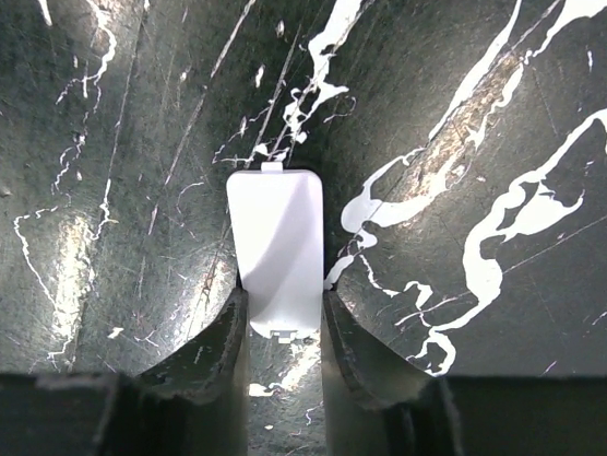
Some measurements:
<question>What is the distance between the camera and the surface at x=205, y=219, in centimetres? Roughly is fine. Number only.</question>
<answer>13</answer>
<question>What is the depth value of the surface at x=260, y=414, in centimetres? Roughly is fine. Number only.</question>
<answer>19</answer>
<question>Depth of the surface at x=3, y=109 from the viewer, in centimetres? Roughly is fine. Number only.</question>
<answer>11</answer>
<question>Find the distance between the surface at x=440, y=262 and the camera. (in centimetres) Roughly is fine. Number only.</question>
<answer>14</answer>
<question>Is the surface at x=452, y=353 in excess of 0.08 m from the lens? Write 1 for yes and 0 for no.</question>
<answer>1</answer>
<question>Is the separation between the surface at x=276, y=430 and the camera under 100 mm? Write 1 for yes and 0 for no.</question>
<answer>0</answer>
